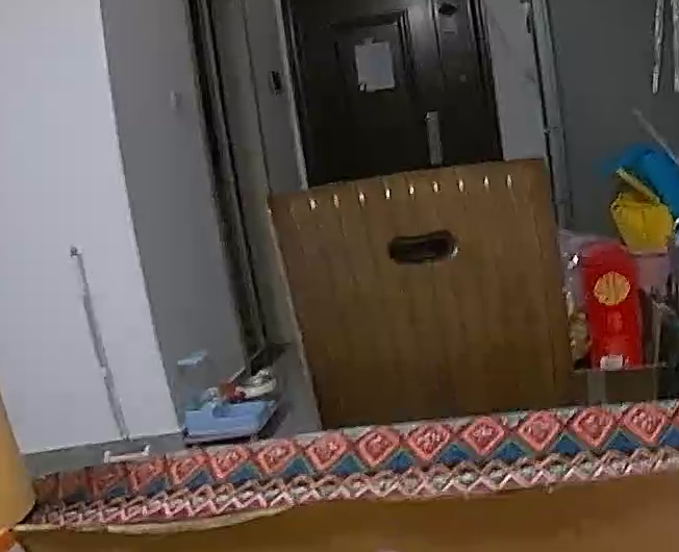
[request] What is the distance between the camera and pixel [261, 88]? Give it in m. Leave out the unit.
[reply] 4.281
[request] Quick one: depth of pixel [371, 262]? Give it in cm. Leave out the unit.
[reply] 106.0
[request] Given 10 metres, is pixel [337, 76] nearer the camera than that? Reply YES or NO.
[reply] YES
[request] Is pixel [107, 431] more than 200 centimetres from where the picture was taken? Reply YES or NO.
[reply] YES
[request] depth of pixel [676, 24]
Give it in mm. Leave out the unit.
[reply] 2613
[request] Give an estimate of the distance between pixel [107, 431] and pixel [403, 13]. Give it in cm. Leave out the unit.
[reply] 301.8
